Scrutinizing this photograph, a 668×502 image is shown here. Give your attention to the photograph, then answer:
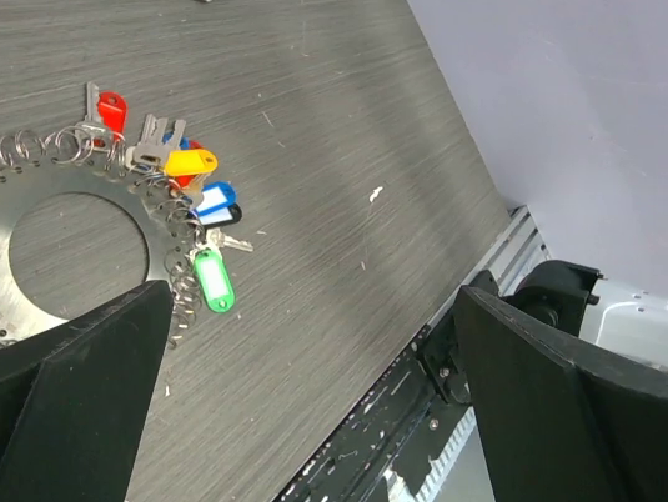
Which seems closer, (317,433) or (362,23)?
(317,433)

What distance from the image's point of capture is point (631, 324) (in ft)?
1.465

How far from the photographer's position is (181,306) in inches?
13.70

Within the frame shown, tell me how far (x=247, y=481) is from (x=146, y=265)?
171mm

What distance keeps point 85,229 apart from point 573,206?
0.692m

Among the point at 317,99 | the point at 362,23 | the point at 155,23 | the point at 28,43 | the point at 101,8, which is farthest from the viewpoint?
the point at 362,23

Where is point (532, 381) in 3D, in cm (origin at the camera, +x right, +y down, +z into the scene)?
(3.9, 2.6, 9.9)

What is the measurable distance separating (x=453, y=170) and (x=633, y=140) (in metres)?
0.247

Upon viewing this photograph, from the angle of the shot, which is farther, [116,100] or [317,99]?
[317,99]

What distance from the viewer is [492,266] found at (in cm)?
68.2

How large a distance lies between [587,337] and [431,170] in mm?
276

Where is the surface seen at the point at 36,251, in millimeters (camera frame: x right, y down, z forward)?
(-183, 0, 294)

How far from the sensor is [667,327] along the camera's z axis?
0.433m

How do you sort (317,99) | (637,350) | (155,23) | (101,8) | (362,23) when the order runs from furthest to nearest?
(362,23) > (317,99) > (637,350) > (155,23) > (101,8)

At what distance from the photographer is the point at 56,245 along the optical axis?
0.992ft

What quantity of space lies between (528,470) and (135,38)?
402mm

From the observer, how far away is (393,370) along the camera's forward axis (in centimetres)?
49.1

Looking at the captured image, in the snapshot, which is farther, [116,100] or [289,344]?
[289,344]

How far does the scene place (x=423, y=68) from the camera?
2.272 feet

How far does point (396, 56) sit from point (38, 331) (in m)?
0.543

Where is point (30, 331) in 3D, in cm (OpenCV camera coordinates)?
(-17.7, 4.7, 27.9)

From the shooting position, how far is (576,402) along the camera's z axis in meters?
0.082

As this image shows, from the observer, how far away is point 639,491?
0.069 metres
